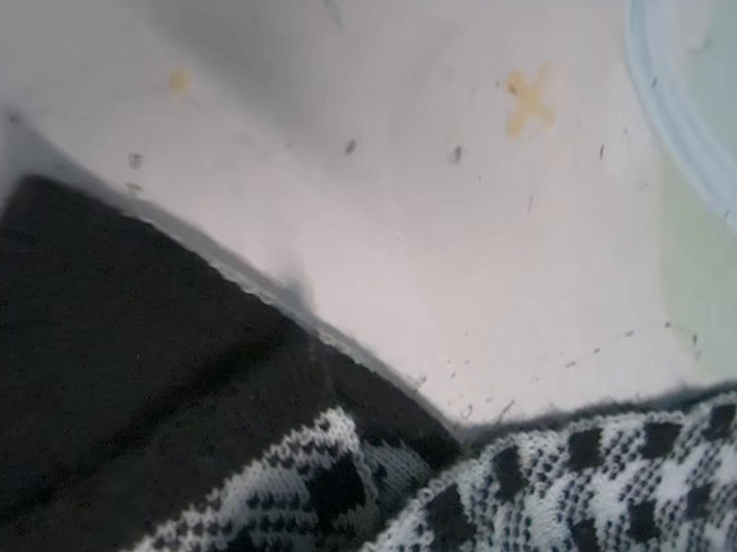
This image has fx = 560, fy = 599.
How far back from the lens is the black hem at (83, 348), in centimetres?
13.7 cm
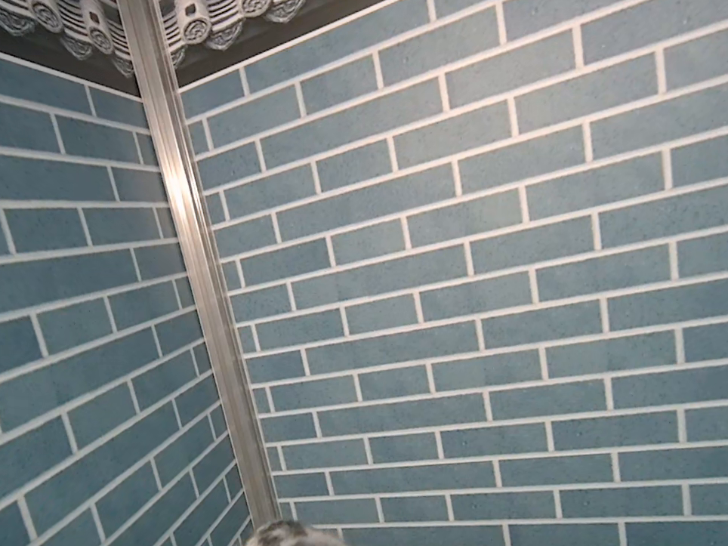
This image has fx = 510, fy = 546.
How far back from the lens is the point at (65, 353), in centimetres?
41.8 cm
